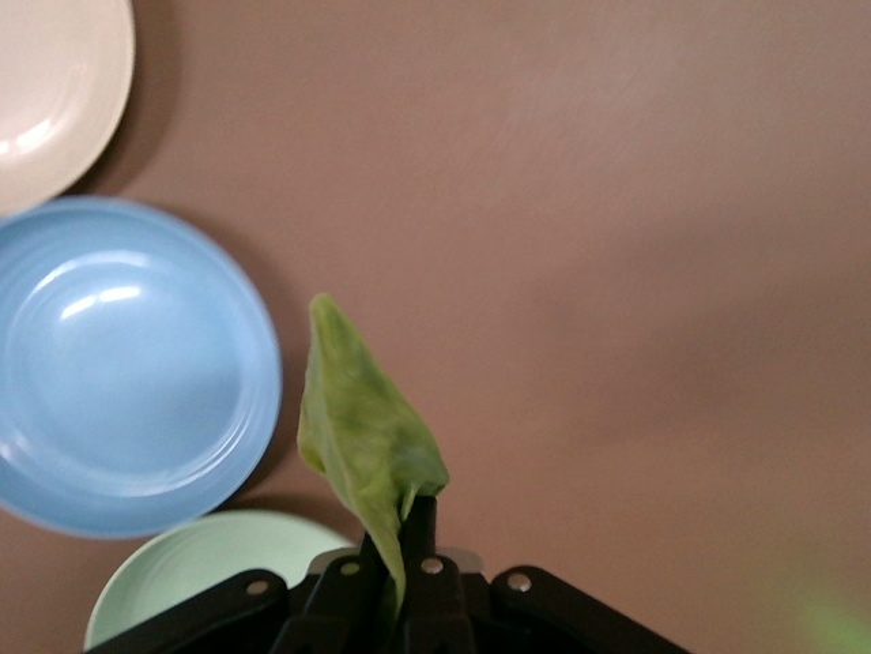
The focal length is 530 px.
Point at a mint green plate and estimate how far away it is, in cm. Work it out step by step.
Pixel: (191, 572)
Edges: (99, 597), (327, 528)
Size in pixels = sqrt((327 - 99)^2 + (597 - 528)^2) = 238 px
True size ≈ 14.2 cm
Distance from the camera = focal length * true size / size in pixels = 530 * 14.2 / 238 = 31.6 cm
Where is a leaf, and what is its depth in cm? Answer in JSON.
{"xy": [361, 423], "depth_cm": 13.2}
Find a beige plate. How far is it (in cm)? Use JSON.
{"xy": [55, 82], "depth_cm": 28.4}
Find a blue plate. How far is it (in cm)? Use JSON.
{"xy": [123, 368], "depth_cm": 31.4}
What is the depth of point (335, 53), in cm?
29.9
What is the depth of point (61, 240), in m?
0.293
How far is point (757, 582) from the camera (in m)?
0.379
